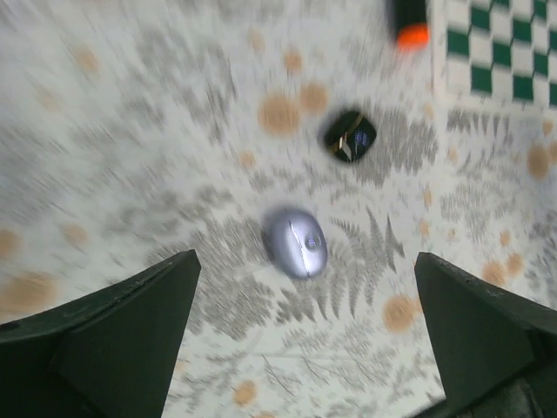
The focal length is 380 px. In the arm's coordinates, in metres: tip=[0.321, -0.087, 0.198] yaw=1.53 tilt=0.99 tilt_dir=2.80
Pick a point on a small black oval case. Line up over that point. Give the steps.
Small black oval case: at (350, 137)
Where the gripper would land: (215, 245)
Gap right in the image ≈ 0.118 m
Gap up in the image ≈ 0.100 m
Image right, in the arm's axes = (cos(yaw), sin(yaw)) = (cos(1.53), sin(1.53)) = (0.041, 0.999)
Image up, in the arm's axes = (-sin(yaw), cos(yaw)) = (-0.999, 0.041)
Move = gap right × image right + gap up × image up = 0.118 × (0.041, 0.999) + 0.100 × (-0.999, 0.041) = (-0.095, 0.122) m
Goal = tip + move = (0.321, -0.087) + (-0.095, 0.122) = (0.226, 0.035) m
Distance to move = √((-0.095)² + 0.122²) = 0.155 m
Lined up before moving (within 0.02 m)? 0.155 ≥ 0.02, so no
